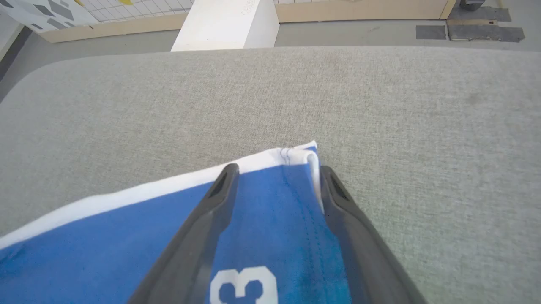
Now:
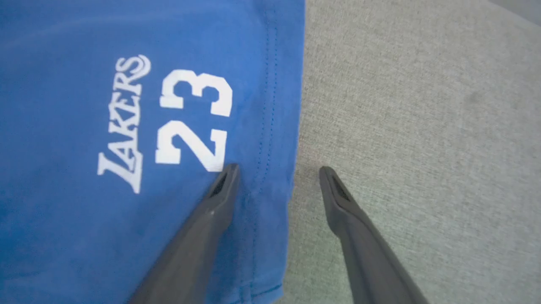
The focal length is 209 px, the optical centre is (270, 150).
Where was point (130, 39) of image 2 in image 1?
hidden
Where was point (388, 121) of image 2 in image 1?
[470, 280]
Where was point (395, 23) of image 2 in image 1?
[444, 144]
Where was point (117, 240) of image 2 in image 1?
out of view
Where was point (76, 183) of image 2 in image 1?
out of view
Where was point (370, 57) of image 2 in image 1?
[425, 196]
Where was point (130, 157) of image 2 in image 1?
out of view
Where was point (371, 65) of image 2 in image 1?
[429, 206]
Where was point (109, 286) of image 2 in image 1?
out of view
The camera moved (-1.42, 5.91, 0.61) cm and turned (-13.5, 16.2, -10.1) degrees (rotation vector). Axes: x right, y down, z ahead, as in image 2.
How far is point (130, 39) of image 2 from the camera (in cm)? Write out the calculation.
Match in image 1: hidden, so can't triangulate
Estimated depth ≈ 10.1 cm
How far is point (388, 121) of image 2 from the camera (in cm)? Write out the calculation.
Match in image 1: (470, 280)
Lens distortion: too large to triangulate
Estimated depth ≈ 11.0 cm
